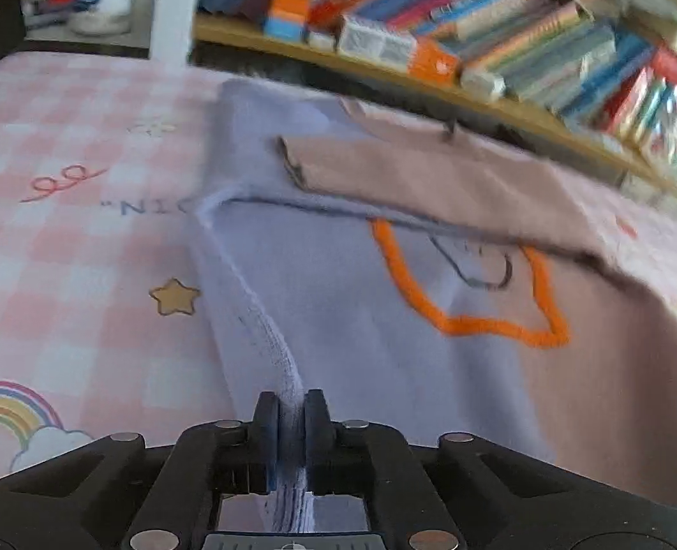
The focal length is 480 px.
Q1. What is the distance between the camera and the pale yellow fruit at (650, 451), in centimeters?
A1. not found

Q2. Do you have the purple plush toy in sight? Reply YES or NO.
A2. NO

Q3. Estimate the distance between the camera and the bookshelf at (454, 33). Report lengths in centimeters.
A3. 55.7cm

